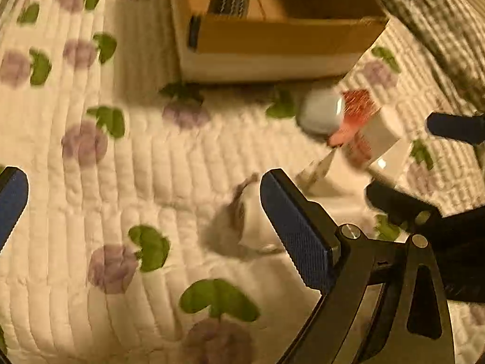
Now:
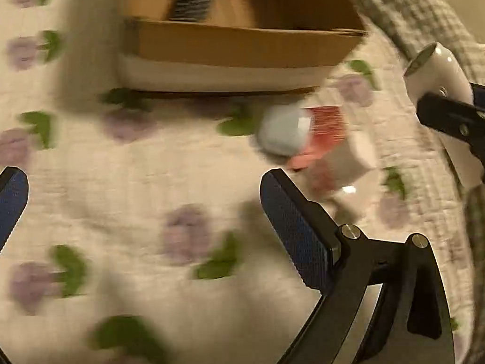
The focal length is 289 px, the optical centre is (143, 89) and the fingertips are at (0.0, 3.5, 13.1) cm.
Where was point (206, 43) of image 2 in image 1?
[253, 36]
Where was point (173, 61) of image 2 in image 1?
[226, 53]
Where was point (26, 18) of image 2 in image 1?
[78, 22]
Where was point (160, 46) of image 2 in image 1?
[212, 41]
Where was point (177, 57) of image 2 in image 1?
[229, 49]
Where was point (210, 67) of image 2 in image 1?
[257, 57]
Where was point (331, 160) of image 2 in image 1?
[365, 135]
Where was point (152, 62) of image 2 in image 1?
[206, 55]
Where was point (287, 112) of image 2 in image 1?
[322, 95]
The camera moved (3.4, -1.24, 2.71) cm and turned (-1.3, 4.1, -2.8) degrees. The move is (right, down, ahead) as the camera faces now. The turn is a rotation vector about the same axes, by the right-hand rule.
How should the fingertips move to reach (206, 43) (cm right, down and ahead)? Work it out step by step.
Match in image 1: (253, 36)
Lens distortion: too large to triangulate
Estimated depth ≈ 20.3 cm
Right of the camera ≈ 4.6 cm
Down from the camera ≈ -3.3 cm
Offset = (right, down, depth) - fingertips = (4.6, -3.3, 20.3) - (0.0, 3.5, 13.1) = (4.6, -6.8, 7.2) cm
Between the fingers? no
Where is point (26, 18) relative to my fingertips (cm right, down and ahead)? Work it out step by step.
Match in image 1: (78, 22)
Lens distortion: too large to triangulate
Estimated depth ≈ 31.7 cm
Right of the camera ≈ -13.8 cm
Down from the camera ≈ -8.3 cm
Offset = (right, down, depth) - fingertips = (-13.8, -8.3, 31.7) - (0.0, 3.5, 13.1) = (-13.8, -11.8, 18.6) cm
Between the fingers? no
